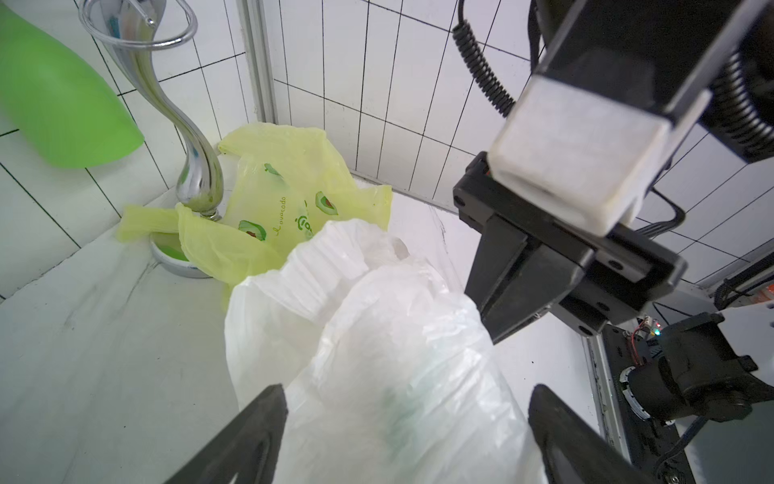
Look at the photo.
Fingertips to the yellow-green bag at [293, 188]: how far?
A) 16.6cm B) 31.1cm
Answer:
B)
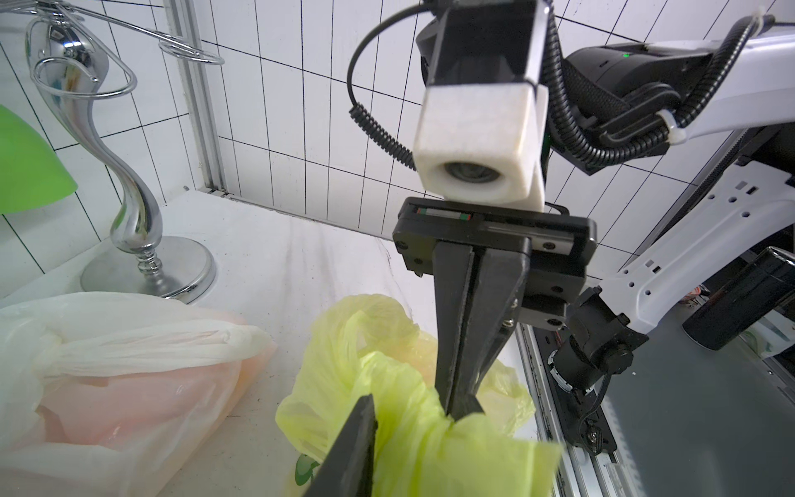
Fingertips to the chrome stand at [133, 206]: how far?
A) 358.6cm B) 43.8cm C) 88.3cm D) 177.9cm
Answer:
B)
